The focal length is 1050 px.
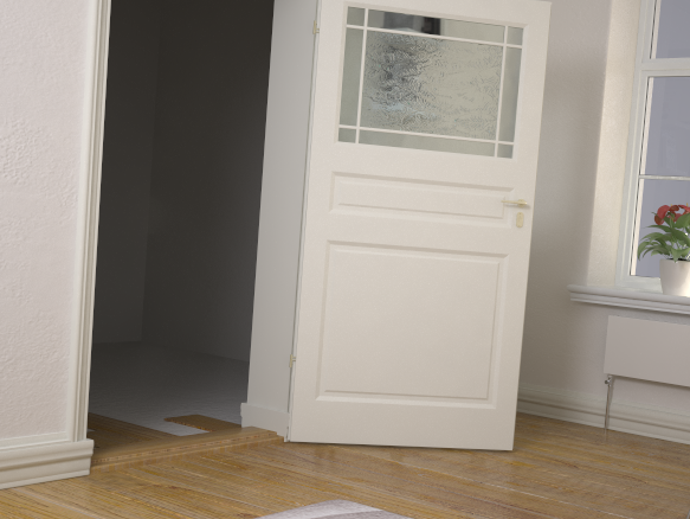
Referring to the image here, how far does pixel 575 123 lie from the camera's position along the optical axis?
6064mm

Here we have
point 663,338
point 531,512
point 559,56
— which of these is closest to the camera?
point 531,512

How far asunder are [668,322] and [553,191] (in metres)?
1.09

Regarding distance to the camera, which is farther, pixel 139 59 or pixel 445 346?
pixel 139 59

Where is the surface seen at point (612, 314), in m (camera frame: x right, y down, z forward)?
(1.53, 0.31, 5.87)

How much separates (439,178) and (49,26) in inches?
73.1

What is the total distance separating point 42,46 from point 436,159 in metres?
1.83

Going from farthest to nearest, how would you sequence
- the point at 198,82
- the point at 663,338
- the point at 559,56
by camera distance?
the point at 198,82, the point at 559,56, the point at 663,338

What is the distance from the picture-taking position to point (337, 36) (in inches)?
192

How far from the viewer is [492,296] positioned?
4.99 m

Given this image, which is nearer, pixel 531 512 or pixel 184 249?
pixel 531 512

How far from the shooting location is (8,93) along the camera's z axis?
383 centimetres

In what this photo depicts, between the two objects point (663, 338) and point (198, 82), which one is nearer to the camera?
point (663, 338)

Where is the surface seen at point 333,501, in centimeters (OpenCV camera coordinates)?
(-4, 91, 392)

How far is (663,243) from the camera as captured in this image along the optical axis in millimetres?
5689

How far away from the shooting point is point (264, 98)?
7742mm

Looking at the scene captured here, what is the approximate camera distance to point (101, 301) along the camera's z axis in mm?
8282

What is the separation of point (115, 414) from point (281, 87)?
1871mm

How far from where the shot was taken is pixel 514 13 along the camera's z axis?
494 centimetres

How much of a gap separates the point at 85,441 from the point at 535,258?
10.0ft

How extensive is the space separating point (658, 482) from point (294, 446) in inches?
66.4

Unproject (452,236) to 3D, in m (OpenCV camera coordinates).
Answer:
(0.51, -0.11, 4.96)

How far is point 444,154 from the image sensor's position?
4.95m
